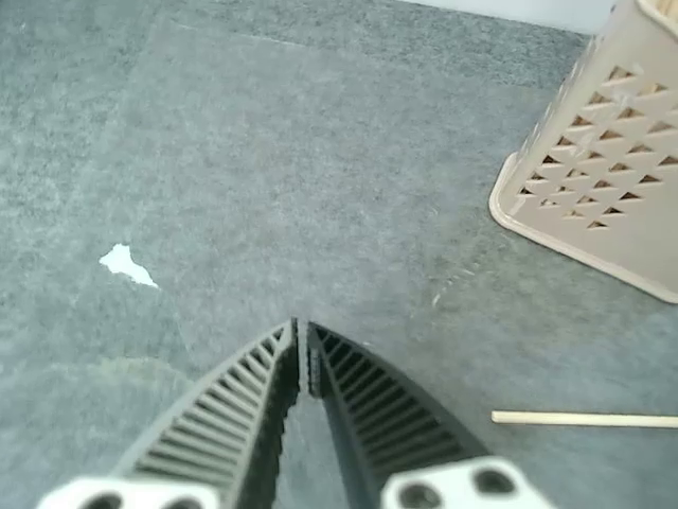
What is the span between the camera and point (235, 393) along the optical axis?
0.099 metres

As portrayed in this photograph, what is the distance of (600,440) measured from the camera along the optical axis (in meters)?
0.259

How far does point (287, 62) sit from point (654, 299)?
0.869 feet

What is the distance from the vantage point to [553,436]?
254 mm

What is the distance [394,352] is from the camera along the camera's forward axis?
24.9cm

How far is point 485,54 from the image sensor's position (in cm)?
32.8

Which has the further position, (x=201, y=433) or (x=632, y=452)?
(x=632, y=452)

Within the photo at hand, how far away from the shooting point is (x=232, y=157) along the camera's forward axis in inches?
10.51

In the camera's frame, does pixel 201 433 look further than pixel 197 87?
No

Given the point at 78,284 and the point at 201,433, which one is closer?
the point at 201,433

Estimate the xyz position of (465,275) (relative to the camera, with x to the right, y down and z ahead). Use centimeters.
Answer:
(7.6, 1.4, 27.1)

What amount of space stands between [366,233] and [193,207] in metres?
0.094

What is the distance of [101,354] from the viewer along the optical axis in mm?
226

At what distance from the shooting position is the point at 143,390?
22.3 centimetres

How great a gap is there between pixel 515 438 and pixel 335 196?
0.158 metres

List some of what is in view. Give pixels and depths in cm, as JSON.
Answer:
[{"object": "small white scrap", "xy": [127, 265], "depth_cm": 24.2}]

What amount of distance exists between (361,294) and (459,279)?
5.8 centimetres

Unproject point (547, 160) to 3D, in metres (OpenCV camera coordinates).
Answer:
(0.113, -0.046, 0.251)
